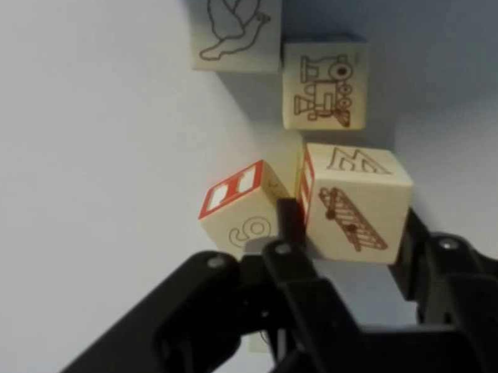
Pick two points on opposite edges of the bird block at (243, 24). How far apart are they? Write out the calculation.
True size ≈ 3.0 cm
Edge pixels: (190, 23), (281, 25)
Size in pixels = √((281 − 190)² + (25 − 23)²) = 91 px
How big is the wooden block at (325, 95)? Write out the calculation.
True size ≈ 3.1 cm
Edge pixels: (325, 38), (325, 129)
Size in pixels = 129 − 38 = 91 px
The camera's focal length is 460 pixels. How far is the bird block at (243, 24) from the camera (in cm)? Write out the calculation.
Distance = focal length × true size / size in pixels = 460 × 3.0 / 91 = 15.2 cm
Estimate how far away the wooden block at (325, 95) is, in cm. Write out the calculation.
Distance = focal length × true size / size in pixels = 460 × 3.1 / 91 = 15.7 cm
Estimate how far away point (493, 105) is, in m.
0.18
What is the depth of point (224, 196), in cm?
18.3
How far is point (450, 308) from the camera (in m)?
0.10
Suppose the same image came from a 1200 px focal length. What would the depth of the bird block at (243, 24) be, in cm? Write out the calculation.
Distance = focal length × true size / size in pixels = 1200 × 3.0 / 91 = 39.6 cm
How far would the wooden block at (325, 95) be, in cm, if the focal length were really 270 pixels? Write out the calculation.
Distance = focal length × true size / size in pixels = 270 × 3.1 / 91 = 9.2 cm
